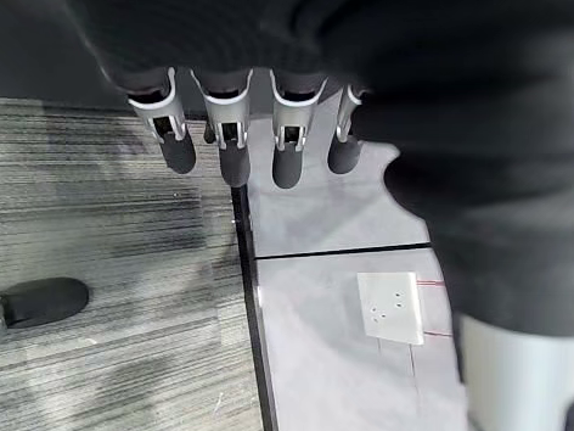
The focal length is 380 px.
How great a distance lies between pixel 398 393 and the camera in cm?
46.1

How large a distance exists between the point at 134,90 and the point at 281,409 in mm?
693

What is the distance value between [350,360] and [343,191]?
0.767 ft

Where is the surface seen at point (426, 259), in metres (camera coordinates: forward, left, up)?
(0.418, -0.150, -0.049)

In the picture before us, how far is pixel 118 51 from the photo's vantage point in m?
0.08

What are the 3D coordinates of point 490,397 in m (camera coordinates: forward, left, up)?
(0.077, -0.040, -0.036)

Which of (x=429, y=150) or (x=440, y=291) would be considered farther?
(x=440, y=291)

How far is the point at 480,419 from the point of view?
8.0 cm

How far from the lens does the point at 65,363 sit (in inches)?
22.14

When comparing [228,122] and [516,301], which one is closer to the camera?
[516,301]

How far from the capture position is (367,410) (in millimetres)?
504

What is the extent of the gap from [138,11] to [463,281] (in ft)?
0.24

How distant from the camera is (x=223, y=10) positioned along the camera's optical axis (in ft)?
0.21

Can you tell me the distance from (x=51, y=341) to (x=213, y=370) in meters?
0.28

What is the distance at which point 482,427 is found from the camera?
0.266 ft

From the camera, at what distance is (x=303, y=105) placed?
0.15 meters

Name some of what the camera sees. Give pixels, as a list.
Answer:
- floor [133, 267]

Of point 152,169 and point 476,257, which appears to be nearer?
point 476,257
